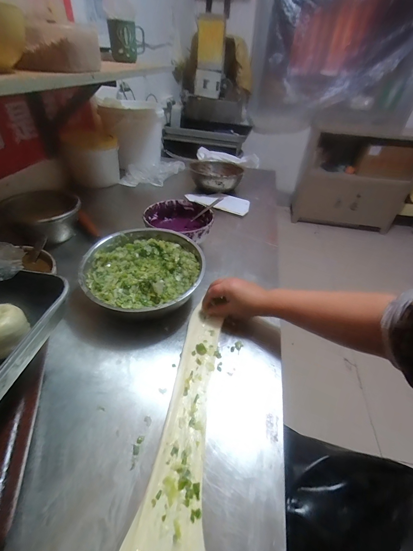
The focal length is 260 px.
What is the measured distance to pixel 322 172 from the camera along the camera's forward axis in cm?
237.6

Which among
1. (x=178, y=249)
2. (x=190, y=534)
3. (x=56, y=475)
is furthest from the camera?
(x=178, y=249)

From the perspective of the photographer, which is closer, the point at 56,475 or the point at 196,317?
the point at 56,475

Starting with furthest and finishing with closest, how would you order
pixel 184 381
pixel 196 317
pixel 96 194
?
pixel 96 194 → pixel 196 317 → pixel 184 381

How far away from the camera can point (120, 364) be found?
1.403 feet

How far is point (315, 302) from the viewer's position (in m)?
0.423

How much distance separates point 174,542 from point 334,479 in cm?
23.8

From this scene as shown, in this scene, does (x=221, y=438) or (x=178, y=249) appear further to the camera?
(x=178, y=249)

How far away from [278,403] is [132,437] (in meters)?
0.216

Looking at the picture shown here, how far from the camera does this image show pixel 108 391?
39.1 centimetres

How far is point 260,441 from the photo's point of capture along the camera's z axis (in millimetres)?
352

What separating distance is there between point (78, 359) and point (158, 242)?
28.6cm

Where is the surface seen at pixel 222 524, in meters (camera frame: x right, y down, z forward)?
(0.018, 0.275, 0.285)

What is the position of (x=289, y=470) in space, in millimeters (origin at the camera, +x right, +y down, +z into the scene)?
(122, 288, 381)

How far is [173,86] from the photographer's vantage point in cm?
200.9

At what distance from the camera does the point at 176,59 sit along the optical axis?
2210mm

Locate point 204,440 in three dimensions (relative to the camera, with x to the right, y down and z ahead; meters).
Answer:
(-0.003, 0.222, 0.347)

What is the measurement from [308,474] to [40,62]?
2.681 ft

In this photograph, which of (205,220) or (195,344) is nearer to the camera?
(195,344)

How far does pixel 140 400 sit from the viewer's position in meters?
0.384

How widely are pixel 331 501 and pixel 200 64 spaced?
236.2 centimetres

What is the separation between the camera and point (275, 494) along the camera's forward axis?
12.15 inches

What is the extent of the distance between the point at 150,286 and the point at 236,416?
0.274 metres
